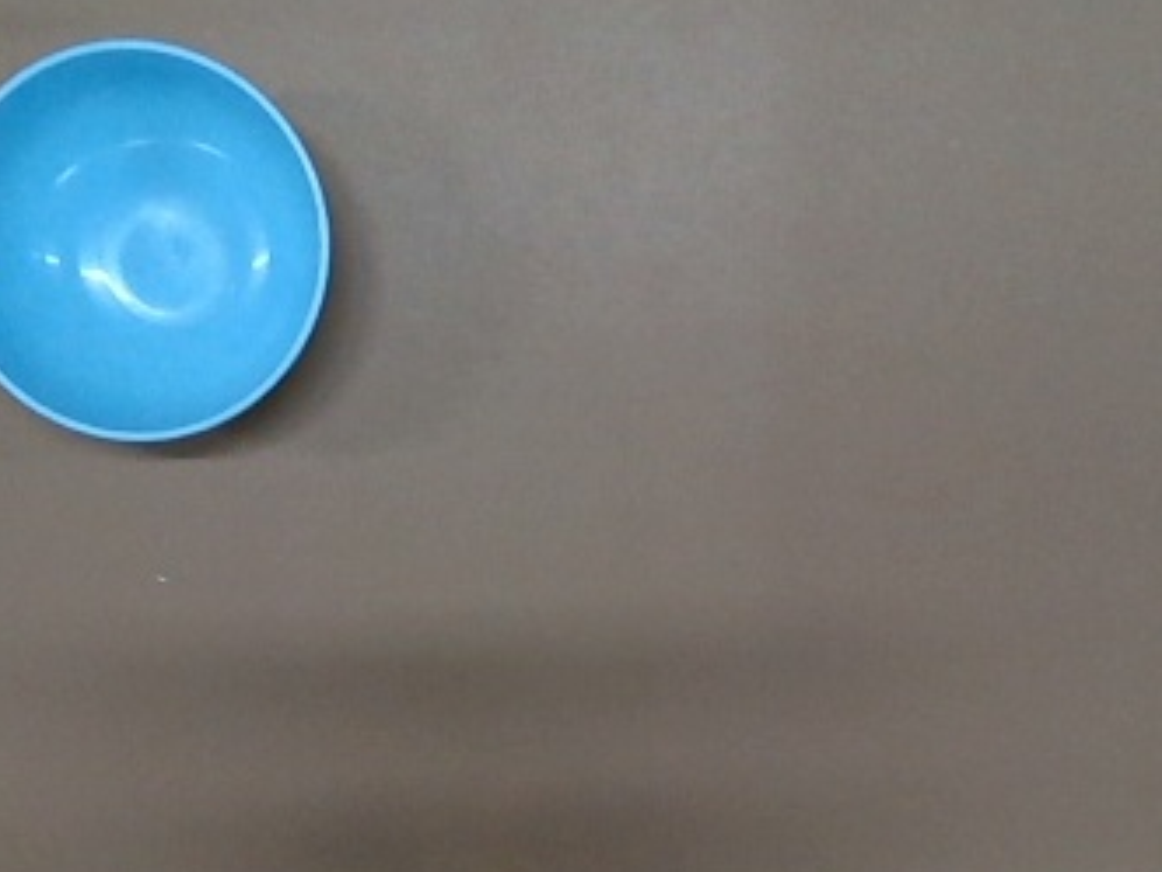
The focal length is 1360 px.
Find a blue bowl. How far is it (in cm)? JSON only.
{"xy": [131, 197], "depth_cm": 49.7}
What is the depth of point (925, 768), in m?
0.54
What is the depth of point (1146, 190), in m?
0.51
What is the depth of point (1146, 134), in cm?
50.7
